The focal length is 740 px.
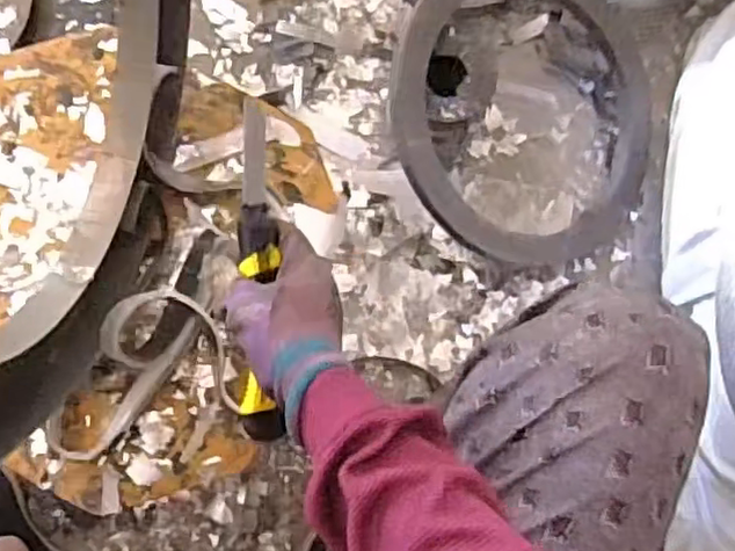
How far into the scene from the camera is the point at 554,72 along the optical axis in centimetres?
101.5

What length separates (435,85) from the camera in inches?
34.00

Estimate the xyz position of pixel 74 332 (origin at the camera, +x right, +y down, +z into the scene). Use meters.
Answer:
(-0.221, 0.043, 0.533)

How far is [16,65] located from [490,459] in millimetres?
502

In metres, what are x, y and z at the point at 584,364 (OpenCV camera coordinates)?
(0.122, 0.054, 0.443)

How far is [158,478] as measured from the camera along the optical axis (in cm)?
54.9

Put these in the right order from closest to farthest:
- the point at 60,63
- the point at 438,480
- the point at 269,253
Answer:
1. the point at 438,480
2. the point at 269,253
3. the point at 60,63

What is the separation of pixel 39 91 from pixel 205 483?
1.167ft

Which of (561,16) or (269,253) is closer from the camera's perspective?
(269,253)

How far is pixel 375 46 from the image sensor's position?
984mm

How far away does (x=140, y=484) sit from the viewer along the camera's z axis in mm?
546

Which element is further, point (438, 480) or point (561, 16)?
point (561, 16)

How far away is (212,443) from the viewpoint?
22.09 inches

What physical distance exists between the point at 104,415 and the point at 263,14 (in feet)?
1.984

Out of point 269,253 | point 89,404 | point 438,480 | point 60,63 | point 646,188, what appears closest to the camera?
point 438,480

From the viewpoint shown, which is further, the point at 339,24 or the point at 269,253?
the point at 339,24

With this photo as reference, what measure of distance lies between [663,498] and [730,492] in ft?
1.275

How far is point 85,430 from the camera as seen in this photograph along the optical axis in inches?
21.48

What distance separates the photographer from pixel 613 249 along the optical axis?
96.5 centimetres

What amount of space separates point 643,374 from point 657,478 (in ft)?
0.191

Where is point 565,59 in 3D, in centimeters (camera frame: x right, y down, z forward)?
(24.2, -26.6, 102.0)

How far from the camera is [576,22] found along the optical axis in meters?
1.022

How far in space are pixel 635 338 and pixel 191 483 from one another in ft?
1.090
